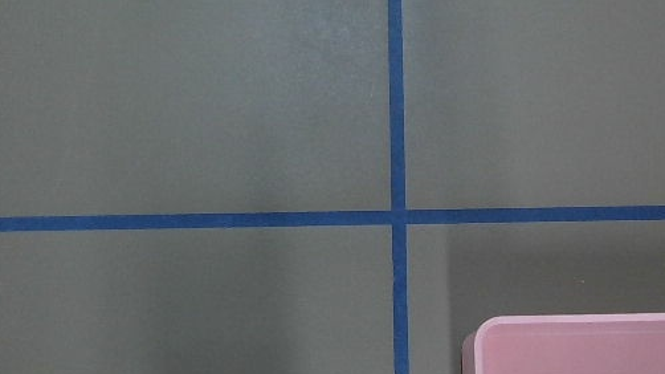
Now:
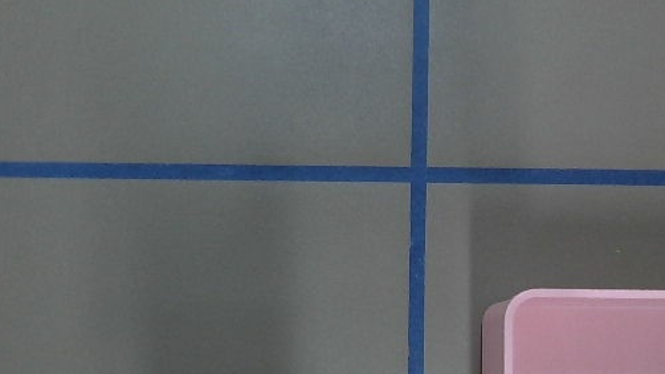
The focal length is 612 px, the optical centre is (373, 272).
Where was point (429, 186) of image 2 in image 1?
[409, 227]
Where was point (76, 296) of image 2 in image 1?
[87, 338]
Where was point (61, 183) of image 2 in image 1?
[73, 235]
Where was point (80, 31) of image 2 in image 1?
[88, 97]
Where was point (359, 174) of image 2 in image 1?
[345, 218]
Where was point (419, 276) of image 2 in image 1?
[402, 309]
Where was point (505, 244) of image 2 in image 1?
[480, 278]
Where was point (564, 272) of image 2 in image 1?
[535, 302]
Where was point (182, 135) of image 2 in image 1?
[182, 188]
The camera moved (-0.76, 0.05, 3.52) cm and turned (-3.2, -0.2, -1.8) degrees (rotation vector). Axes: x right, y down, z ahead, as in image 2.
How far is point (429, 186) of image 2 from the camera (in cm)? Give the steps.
Same point in image 1: (409, 227)
Lens distortion: small
With the camera's turn undone = (409, 227) rotated by (3.2, 0.2, 1.8) degrees = (413, 194)
Parallax in x = 413 − 429 = -16 px
Pixels from centre = 413 − 373 = 40 px
Depth = (focal length × move right − pixels from centre × move ahead) ÷ parallax = (612 × (-0.76) − 40 × 3.52) ÷ (-16) = (-465.12 − 140.8) ÷ (-16) = -605.92 ÷ (-16) = 37.9 cm
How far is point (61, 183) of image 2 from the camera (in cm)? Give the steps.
Same point in image 1: (73, 235)
Lens distortion: small
With the camera's turn undone = (73, 235) rotated by (3.2, 0.2, 1.8) degrees = (76, 191)
Parallax in x = 76 − 61 = 15 px
Pixels from centre = 76 − 373 = -297 px
Depth = (focal length × move right − pixels from centre × move ahead) ÷ parallax = (612 × (-0.76) − (-297) × 3.52) ÷ 15 = (-465.12 − (-1045.44)) ÷ 15 = 580.32 ÷ 15 = 38.7 cm
